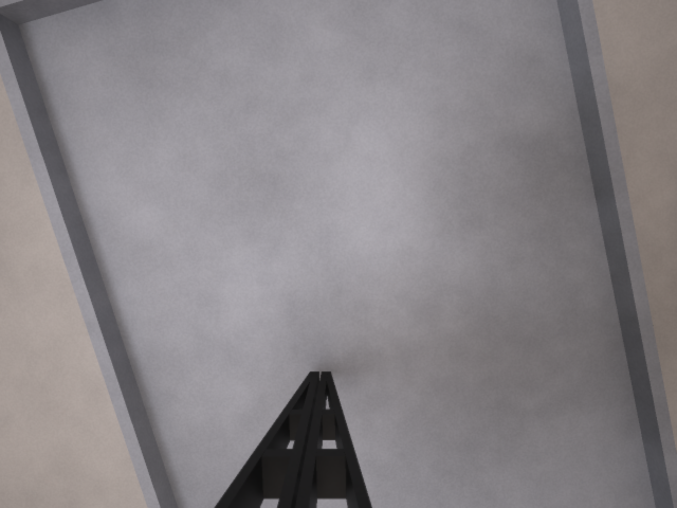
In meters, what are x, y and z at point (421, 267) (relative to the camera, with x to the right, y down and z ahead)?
(0.030, 0.005, 0.117)

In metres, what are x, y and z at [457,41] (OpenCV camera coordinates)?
(0.041, -0.072, 0.111)

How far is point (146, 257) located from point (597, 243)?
16.3 centimetres

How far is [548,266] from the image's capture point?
117 millimetres

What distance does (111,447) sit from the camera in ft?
0.418

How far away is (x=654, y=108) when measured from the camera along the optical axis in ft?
0.377

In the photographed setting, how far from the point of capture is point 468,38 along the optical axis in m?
0.110

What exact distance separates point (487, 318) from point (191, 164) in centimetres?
12.0

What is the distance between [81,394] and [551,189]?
0.191 m

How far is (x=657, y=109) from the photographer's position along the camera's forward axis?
11.5 cm

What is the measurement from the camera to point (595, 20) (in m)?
0.102

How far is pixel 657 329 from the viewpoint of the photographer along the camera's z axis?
0.122 metres

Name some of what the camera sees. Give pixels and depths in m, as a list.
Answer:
- tray [351,239]: 0.117 m

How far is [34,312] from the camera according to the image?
4.84 inches

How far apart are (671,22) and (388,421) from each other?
0.173m
